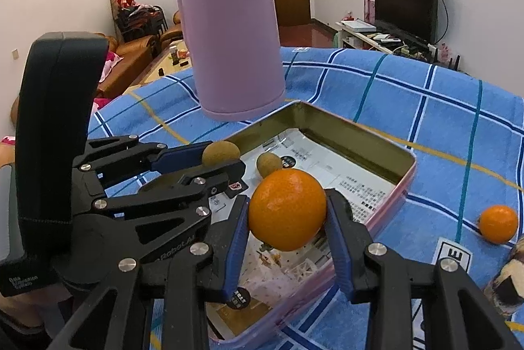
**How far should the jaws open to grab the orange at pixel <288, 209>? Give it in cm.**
Just about 3.5 cm.

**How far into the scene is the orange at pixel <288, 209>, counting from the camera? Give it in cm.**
Depth: 10.2 cm.

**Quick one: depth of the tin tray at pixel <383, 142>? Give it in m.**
It's about 0.209 m away.

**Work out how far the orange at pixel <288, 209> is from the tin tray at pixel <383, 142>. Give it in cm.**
14.0 cm or so.

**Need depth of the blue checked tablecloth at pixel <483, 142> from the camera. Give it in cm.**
Roughly 23.0 cm from the viewpoint.

